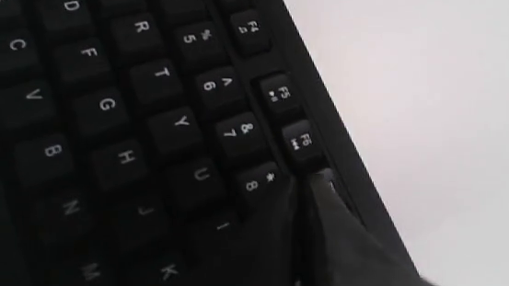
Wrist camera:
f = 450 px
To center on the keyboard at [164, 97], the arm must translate left.
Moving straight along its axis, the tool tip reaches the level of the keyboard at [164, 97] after 4.3 cm.
